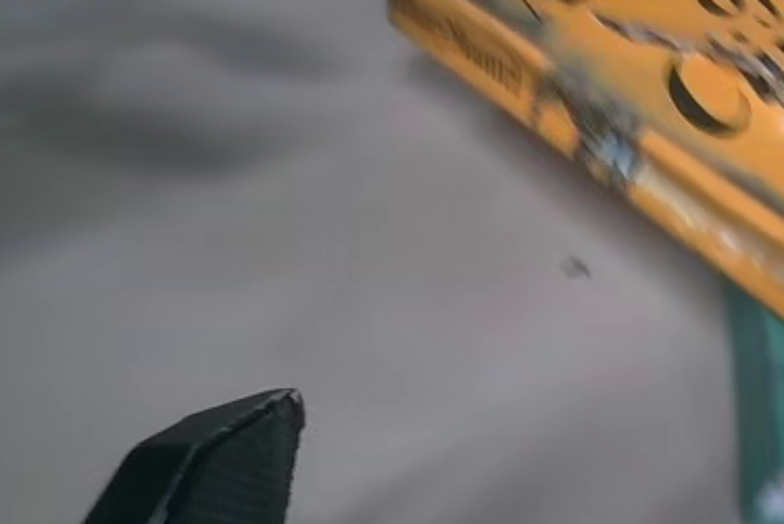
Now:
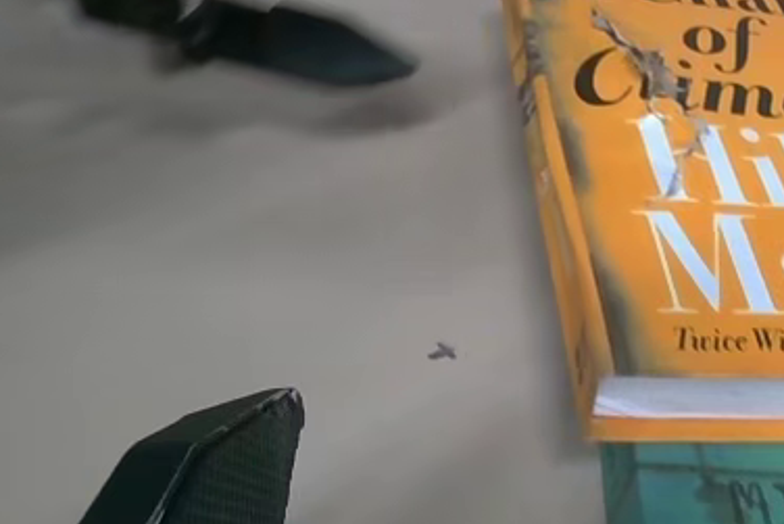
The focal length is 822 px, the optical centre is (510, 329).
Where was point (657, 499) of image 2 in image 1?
out of view
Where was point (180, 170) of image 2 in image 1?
[327, 94]
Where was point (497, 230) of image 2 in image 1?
hidden
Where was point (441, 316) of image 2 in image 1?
[573, 233]
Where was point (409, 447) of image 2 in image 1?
[538, 355]
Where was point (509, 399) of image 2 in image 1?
[640, 314]
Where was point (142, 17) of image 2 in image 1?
moved
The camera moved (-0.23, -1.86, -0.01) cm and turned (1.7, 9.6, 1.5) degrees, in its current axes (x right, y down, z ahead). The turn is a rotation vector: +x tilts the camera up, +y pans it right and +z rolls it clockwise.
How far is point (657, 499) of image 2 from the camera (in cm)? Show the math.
In image 1: out of view, so can't triangulate
Depth by eye: about 20.3 cm
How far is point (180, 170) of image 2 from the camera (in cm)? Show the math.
In image 1: (327, 94)
Lens distortion: small
Corrected for the turn = (327, 94) rotated by (-1.7, -9.6, -1.5) degrees = (171, 115)
Disparity in y = 115 - 170 = -55 px
Pixels from centre = 115 - 329 = -214 px
Depth = (focal length * move down - pixels from centre * move ahead) / disparity = (822 * (-1.86) - (-214) * (-0.01)) / (-55) = (-1528.92 - 2.14) / (-55) = -1531.06 / (-55) = 27.8 cm
